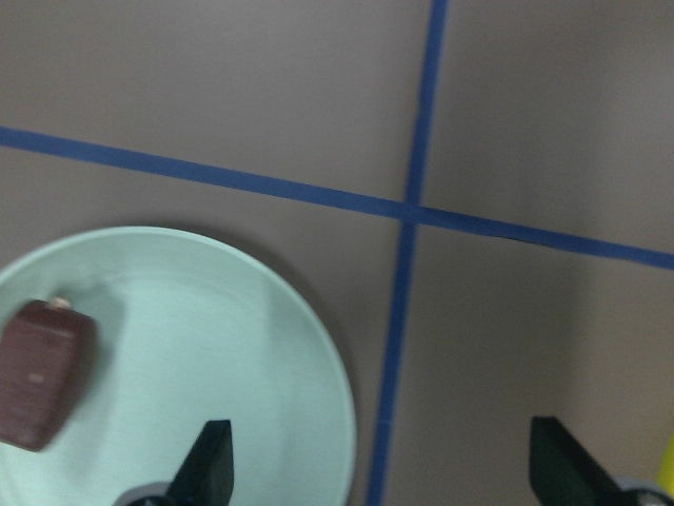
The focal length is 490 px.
1. i need the depth for the spot at (654, 441)
29 cm
2. How far would I have to move to get from the spot at (116, 164) to the spot at (365, 205) in a straight line?
14 cm
3. How far into the scene is the spot at (255, 31), counting from the camera?
27 cm
4. Where along the depth axis is the spot at (349, 441), counting from the camera?
26 cm
5. Does the spot at (13, 440) appear closer to the camera than the spot at (365, 205) in this picture?
yes
6. Camera-to-spot at (413, 448) range?
27 cm
7. How far from the camera would you say the spot at (116, 164) is?
26 cm
8. dist the spot at (349, 441) to the spot at (255, 31)?
23 cm
